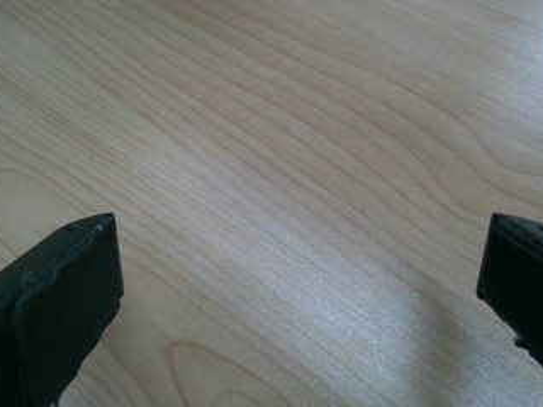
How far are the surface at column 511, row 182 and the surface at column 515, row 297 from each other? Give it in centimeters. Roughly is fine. In the real scene, the surface at column 511, row 182 and the surface at column 515, row 297 are separated by 7 centimeters, point to point.
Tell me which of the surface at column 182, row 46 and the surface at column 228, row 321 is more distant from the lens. Ranking the surface at column 182, row 46 and the surface at column 228, row 321 by depth, the farther comes out as the surface at column 182, row 46.
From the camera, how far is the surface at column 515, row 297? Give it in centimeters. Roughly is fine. The surface at column 515, row 297 has a depth from the camera of 7 centimeters.
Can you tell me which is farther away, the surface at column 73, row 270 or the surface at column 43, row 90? Comparing how far the surface at column 73, row 270 and the surface at column 43, row 90 are from the camera, the farther is the surface at column 43, row 90.
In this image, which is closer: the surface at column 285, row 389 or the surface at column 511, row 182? The nearer to the camera, of the surface at column 285, row 389 and the surface at column 511, row 182, is the surface at column 285, row 389.
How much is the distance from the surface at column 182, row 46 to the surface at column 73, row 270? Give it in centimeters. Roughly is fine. The 3D distance between the surface at column 182, row 46 and the surface at column 73, row 270 comes to 13 centimeters.
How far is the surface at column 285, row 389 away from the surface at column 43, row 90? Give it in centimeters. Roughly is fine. The vector from the surface at column 285, row 389 to the surface at column 43, row 90 has a length of 16 centimeters.
